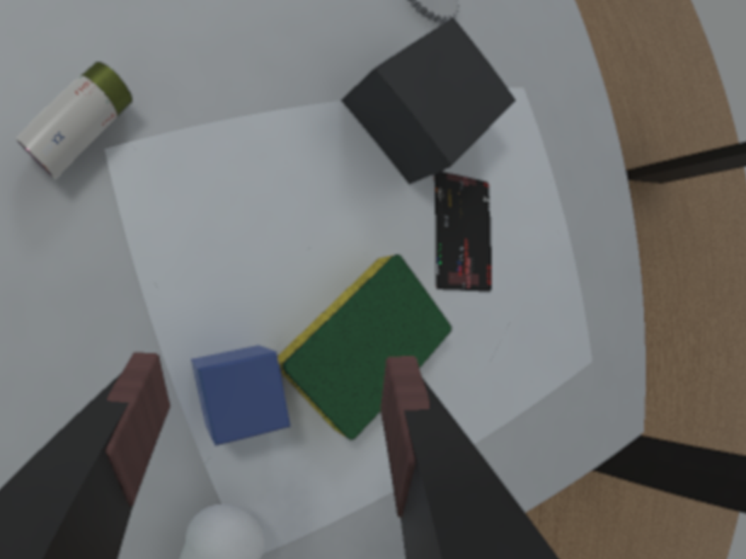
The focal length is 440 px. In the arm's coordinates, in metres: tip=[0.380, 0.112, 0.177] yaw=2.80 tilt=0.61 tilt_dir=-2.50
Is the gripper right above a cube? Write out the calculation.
Cube: pixel (241, 394)
Where the gripper would land if it went straight down: (200, 337)
Error right in the image: about 0.015 m
Error up in the image: about -0.025 m
Image right, in the arm's axes = (cos(yaw), sin(yaw)) = (cos(2.80), sin(2.80)) = (-0.942, 0.335)
Image up, in the arm's axes = (-sin(yaw), cos(yaw)) = (-0.335, -0.942)
Move = error right * image right + error up * image up = 0.015 * (-0.942, 0.335) + (-0.025) * (-0.335, -0.942) = (-0.006, 0.029) m
Goal = tip + move = (0.380, 0.112) + (-0.006, 0.029) = (0.374, 0.141) m
Distance to move = sqrt((-0.006)^2 + 0.029^2) = 0.030 m
Lined up (within 0.02 m)? 0.030 >= 0.02, so no
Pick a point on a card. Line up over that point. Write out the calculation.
Card: pixel (462, 234)
Where the gripper would land if it went straight down: (200, 337)
Error right in the image: about 0.182 m
Error up in the image: about 0.069 m
Image right, in the arm's axes = (cos(yaw), sin(yaw)) = (cos(2.80), sin(2.80)) = (-0.942, 0.335)
Image up, in the arm's axes = (-sin(yaw), cos(yaw)) = (-0.335, -0.942)
Move = error right * image right + error up * image up = 0.182 * (-0.942, 0.335) + 0.069 * (-0.335, -0.942) = (-0.195, -0.004) m
Goal = tip + move = (0.380, 0.112) + (-0.195, -0.004) = (0.185, 0.108) m
Distance to move = sqrt((-0.195)^2 + (-0.004)^2) = 0.195 m
Lined up already (within 0.02 m)? 0.195 >= 0.02, so no
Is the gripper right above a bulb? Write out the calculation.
Bulb: pixel (212, 556)
Where the gripper would land if it went straight down: (200, 337)
Error right in the image: about -0.004 m
Error up in the image: about -0.113 m
Image right, in the arm's axes = (cos(yaw), sin(yaw)) = (cos(2.80), sin(2.80)) = (-0.942, 0.335)
Image up, in the arm's axes = (-sin(yaw), cos(yaw)) = (-0.335, -0.942)
Move = error right * image right + error up * image up = -0.004 * (-0.942, 0.335) + (-0.113) * (-0.335, -0.942) = (0.042, 0.105) m
Goal = tip + move = (0.380, 0.112) + (0.042, 0.105) = (0.422, 0.217) m
Distance to move = sqrt(0.042^2 + 0.105^2) = 0.113 m
Lined up (within 0.02 m)? 0.113 >= 0.02, so no
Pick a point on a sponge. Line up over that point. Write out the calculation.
Sponge: pixel (363, 343)
Where the gripper would land if it went straight down: (200, 337)
Error right in the image: about 0.089 m
Error up in the image: about -0.003 m
Image right, in the arm's axes = (cos(yaw), sin(yaw)) = (cos(2.80), sin(2.80)) = (-0.942, 0.335)
Image up, in the arm's axes = (-sin(yaw), cos(yaw)) = (-0.335, -0.942)
Move = error right * image right + error up * image up = 0.089 * (-0.942, 0.335) + (-0.003) * (-0.335, -0.942) = (-0.083, 0.033) m
Goal = tip + move = (0.380, 0.112) + (-0.083, 0.033) = (0.297, 0.145) m
Distance to move = sqrt((-0.083)^2 + 0.033^2) = 0.089 m
Lined up already (within 0.02 m)? 0.089 >= 0.02, so no
